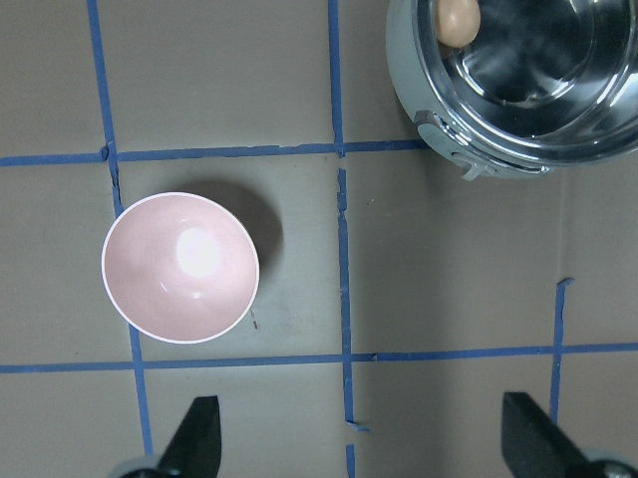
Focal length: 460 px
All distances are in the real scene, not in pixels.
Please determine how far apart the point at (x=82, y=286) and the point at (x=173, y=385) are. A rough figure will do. Approximately 15cm
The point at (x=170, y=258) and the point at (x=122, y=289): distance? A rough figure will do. Approximately 6cm
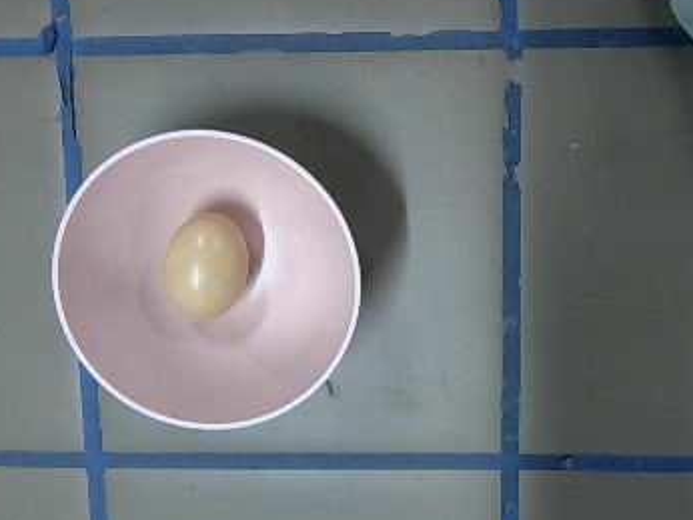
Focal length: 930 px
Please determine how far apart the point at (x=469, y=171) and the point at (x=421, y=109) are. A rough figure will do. Approximately 4cm
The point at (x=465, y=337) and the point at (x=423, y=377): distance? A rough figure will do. Approximately 3cm
